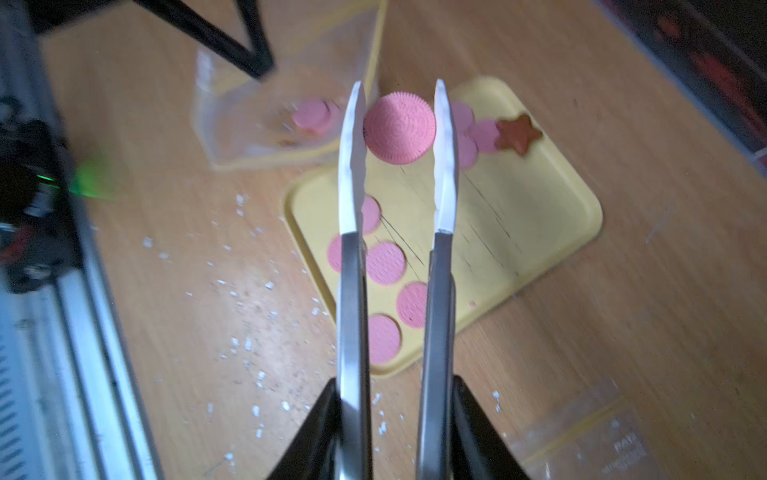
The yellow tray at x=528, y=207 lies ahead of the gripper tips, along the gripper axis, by 22.3 centimeters.
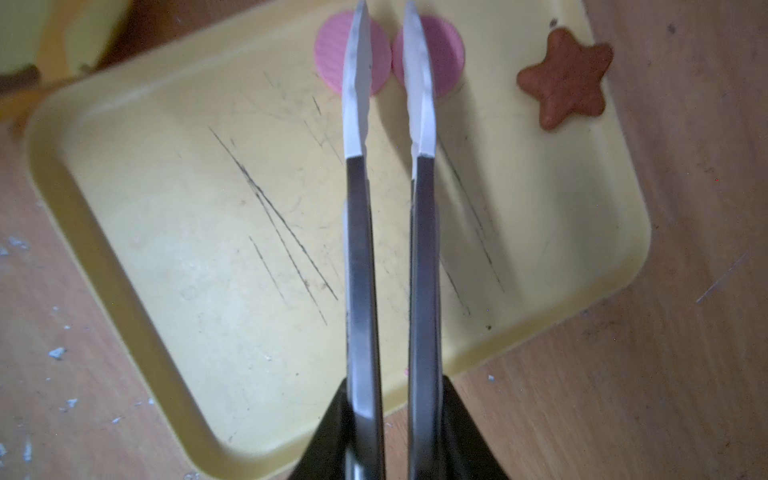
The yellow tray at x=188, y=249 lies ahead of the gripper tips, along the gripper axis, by 7.1 centimeters.
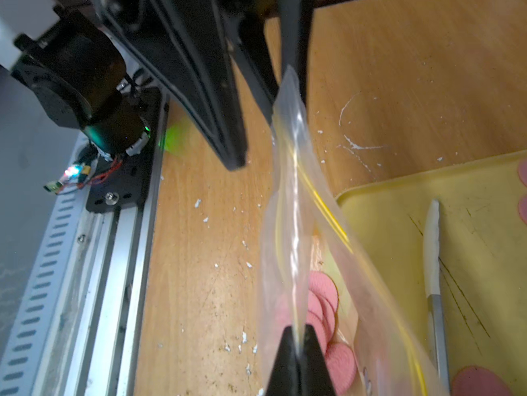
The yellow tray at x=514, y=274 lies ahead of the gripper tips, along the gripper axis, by 12.3 centimeters.
